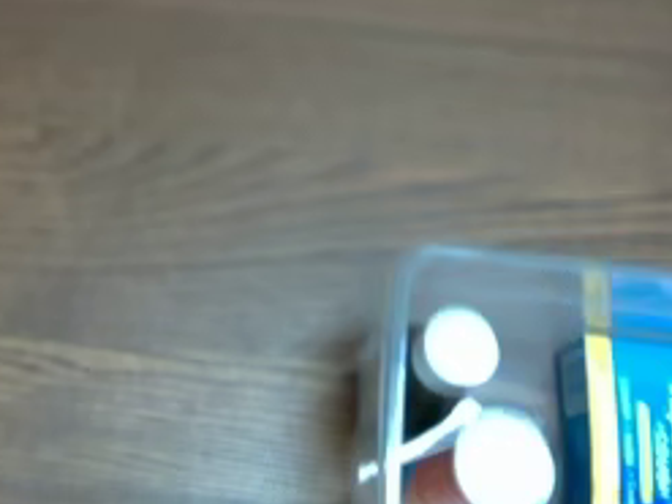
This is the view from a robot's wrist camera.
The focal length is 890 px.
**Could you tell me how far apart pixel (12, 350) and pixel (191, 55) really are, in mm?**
200 millimeters.

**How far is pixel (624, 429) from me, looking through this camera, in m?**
0.450 meters.

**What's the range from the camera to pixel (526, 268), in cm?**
40.2 centimeters.

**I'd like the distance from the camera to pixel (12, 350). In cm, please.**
42.9 centimeters.

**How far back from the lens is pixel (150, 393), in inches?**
17.3 inches.

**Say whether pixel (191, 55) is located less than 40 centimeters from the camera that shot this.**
No.

